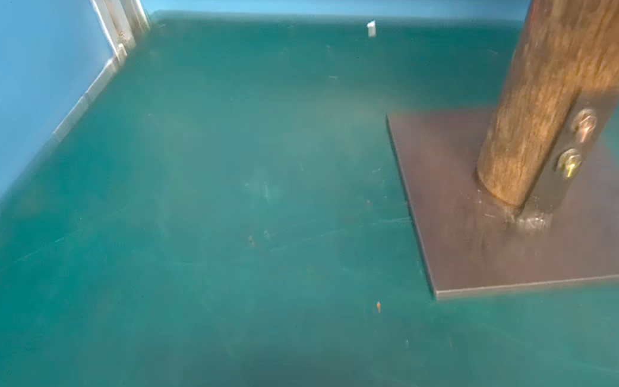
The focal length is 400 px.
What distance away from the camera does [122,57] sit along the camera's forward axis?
0.360 meters

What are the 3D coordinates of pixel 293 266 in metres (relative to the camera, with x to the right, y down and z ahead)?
(-0.008, 0.037, 0.215)

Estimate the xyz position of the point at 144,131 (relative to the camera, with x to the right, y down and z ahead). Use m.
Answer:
(-0.118, -0.041, 0.294)

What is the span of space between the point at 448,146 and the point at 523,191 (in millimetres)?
60

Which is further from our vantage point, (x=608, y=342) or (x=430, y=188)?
(x=430, y=188)

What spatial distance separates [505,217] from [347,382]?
0.122m

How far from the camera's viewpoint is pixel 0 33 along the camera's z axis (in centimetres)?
30.3

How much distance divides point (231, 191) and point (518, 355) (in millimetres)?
176

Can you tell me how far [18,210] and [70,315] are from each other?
0.299ft

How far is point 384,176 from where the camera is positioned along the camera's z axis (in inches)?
9.80

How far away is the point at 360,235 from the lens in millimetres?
223

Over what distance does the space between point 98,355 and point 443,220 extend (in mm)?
187

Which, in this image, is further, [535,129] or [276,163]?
[276,163]

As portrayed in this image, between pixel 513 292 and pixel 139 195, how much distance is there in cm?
22.2

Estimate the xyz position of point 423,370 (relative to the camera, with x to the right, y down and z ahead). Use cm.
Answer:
(5.2, 7.4, 17.6)

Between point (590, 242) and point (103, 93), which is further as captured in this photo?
point (103, 93)

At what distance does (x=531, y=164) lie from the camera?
0.647ft

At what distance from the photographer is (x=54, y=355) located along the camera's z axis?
0.195m

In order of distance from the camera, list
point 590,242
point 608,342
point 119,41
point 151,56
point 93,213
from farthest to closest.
point 119,41 → point 151,56 → point 93,213 → point 590,242 → point 608,342

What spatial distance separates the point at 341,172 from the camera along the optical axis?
255mm

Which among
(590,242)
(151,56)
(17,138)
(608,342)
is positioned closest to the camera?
(608,342)

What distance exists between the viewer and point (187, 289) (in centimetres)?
21.2

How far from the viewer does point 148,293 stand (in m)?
0.212
